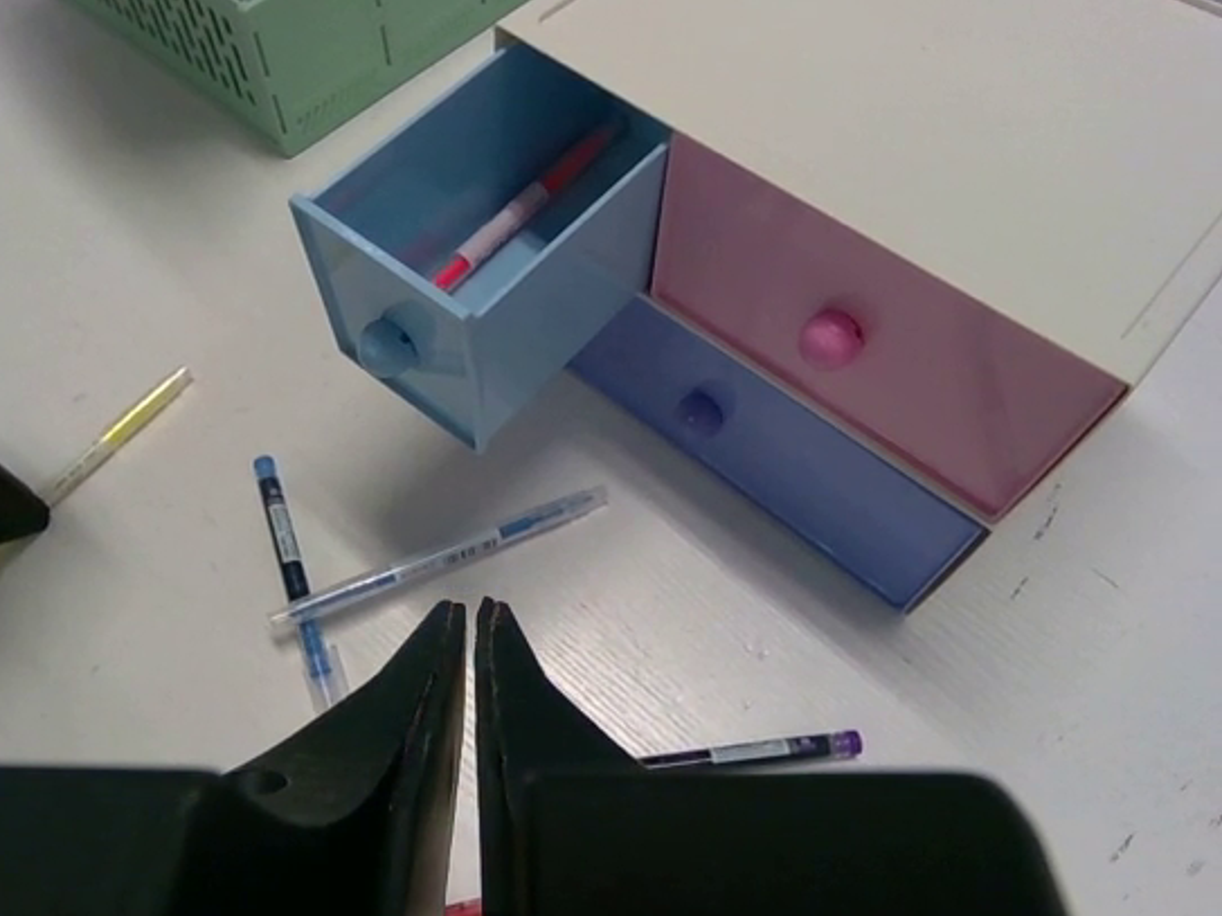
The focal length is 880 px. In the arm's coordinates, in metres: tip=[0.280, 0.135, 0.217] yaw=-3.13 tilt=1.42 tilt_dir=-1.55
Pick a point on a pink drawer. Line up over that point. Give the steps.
Pink drawer: pixel (966, 394)
Going straight down, the gripper lands at: (504, 852)
Error right in the image ≈ 0.143 m
Error up in the image ≈ 0.109 m
Image right, in the arm's axes = (cos(yaw), sin(yaw)) = (cos(-3.13), sin(-3.13)) = (-1.000, -0.012)
Image up, in the arm's axes = (-sin(yaw), cos(yaw)) = (0.012, -1.000)
Move = error right × image right + error up × image up = 0.143 × (-1.000, -0.012) + 0.109 × (0.012, -1.000) = (-0.142, -0.111) m
Target = tip + move = (0.280, 0.135) + (-0.142, -0.111) = (0.138, 0.024) m
Distance to move = √((-0.142)² + (-0.111)²) = 0.180 m
Lined up before moving (within 0.02 m)? 0.180 ≥ 0.02, so no
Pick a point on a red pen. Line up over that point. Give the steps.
Red pen: pixel (565, 169)
Going straight down, the gripper lands at: (504, 852)
Error right in the image ≈ 0.026 m
Error up in the image ≈ 0.247 m
Image right, in the arm's axes = (cos(yaw), sin(yaw)) = (cos(-3.13), sin(-3.13)) = (-1.000, -0.012)
Image up, in the arm's axes = (-sin(yaw), cos(yaw)) = (0.012, -1.000)
Move = error right × image right + error up × image up = 0.026 × (-1.000, -0.012) + 0.247 × (0.012, -1.000) = (-0.023, -0.247) m
Target = tip + move = (0.280, 0.135) + (-0.023, -0.247) = (0.257, -0.112) m
Distance to move = √((-0.023)² + (-0.247)²) = 0.248 m
Lined up before moving (within 0.02 m)? 0.248 ≥ 0.02, so no
